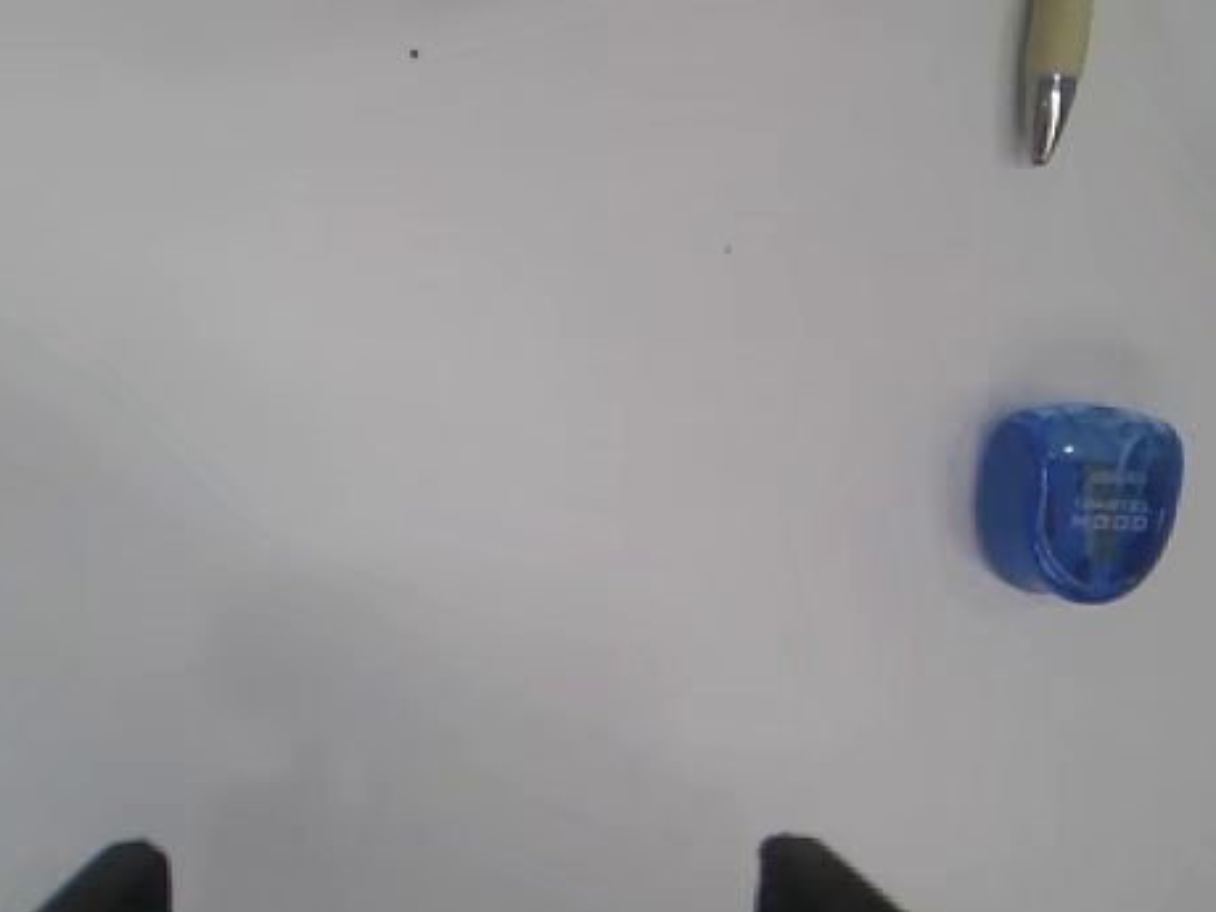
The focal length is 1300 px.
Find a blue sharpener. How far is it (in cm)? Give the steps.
Position in the image: (1082, 500)
Edge pixels: (1056, 597), (1092, 402)
Apparent size = sqrt((1092 - 1056)^2 + (597 - 402)^2) = 198 px
Physical size: about 4.0 cm
Depth = focal length * physical size / apparent size = 1300 * 4.0 / 198 = 26.3 cm
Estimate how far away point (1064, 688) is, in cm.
29.0
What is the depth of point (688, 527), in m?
0.264
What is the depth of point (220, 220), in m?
0.234
